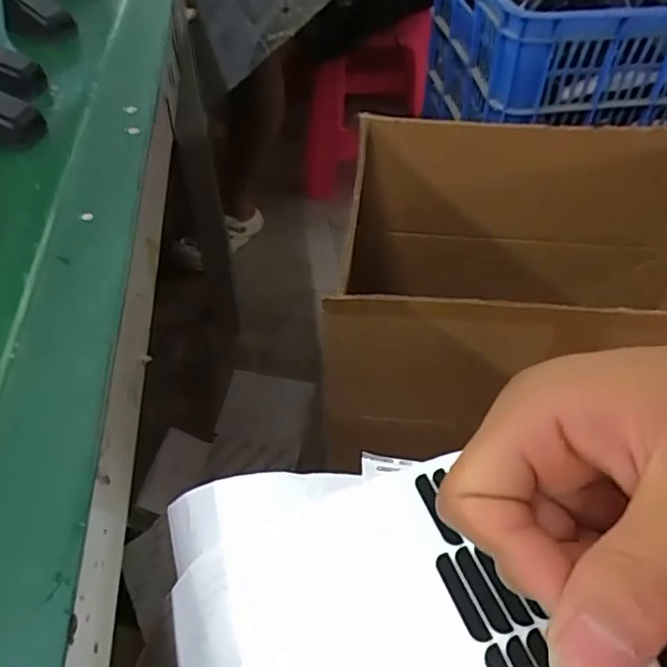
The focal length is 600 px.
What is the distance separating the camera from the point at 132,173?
16.85 inches

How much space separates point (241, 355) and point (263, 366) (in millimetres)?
50

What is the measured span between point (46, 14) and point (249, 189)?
1.26 m

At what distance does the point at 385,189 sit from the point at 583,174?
26.9 centimetres

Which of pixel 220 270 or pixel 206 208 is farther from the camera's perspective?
pixel 220 270

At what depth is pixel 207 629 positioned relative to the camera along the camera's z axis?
0.26m

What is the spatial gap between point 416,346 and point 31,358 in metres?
0.38

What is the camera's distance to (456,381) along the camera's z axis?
2.034 feet

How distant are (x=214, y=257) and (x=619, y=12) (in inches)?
31.57

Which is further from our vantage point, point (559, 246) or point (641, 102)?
point (559, 246)

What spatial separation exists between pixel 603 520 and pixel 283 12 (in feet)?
2.73

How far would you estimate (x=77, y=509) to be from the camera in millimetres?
240

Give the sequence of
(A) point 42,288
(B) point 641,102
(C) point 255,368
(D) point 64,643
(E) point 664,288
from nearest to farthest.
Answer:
1. (D) point 64,643
2. (A) point 42,288
3. (B) point 641,102
4. (E) point 664,288
5. (C) point 255,368

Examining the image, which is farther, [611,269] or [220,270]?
[220,270]

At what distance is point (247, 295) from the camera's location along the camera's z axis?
131.2cm

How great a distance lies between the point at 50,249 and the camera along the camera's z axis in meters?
0.36

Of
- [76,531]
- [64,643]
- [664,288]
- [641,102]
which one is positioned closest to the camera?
[64,643]

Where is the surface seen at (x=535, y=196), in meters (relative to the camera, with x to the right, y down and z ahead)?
(0.284, -0.191, 0.855)

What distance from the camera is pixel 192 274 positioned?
136.3 cm

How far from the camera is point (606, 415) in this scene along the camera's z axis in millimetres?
156

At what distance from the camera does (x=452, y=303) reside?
554mm

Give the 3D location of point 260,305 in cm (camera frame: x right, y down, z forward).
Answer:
(-16.0, -6.0, 131.1)

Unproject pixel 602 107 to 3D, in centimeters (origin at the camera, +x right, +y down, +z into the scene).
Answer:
(34.5, -28.9, 78.9)
